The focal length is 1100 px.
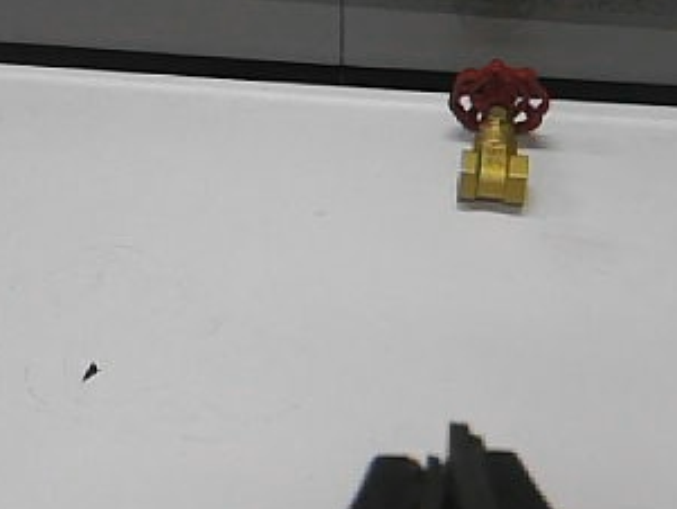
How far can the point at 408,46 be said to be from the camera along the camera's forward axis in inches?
24.44

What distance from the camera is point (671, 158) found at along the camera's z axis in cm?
58.2

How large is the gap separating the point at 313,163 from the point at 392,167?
0.134 ft

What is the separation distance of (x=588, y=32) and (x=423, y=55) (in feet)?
0.304

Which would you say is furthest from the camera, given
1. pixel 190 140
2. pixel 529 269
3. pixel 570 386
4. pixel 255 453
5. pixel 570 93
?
pixel 570 93

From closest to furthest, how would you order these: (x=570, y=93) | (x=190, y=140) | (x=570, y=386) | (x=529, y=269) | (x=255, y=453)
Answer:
(x=255, y=453)
(x=570, y=386)
(x=529, y=269)
(x=190, y=140)
(x=570, y=93)

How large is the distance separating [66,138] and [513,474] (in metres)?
0.509

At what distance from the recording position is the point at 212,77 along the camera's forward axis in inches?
25.14

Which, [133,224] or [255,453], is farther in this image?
[133,224]

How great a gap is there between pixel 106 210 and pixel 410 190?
0.489 ft

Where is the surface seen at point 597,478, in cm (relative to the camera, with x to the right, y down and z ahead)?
(10.0, 8.7, 42.1)

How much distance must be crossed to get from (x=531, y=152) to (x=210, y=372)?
0.225 metres

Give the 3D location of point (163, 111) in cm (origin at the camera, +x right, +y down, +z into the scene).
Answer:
(-9.4, -7.7, 61.2)

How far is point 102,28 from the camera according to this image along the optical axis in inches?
24.92

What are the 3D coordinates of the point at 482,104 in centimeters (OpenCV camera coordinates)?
(7.6, -7.9, 58.0)

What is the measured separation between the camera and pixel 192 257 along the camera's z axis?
520 millimetres

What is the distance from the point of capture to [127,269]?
1.689 feet

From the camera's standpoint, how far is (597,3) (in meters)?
0.586

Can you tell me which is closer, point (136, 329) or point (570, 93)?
point (136, 329)

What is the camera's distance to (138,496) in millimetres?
416

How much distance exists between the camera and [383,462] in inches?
4.80

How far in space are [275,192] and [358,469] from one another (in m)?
0.180

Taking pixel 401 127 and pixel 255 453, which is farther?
pixel 401 127
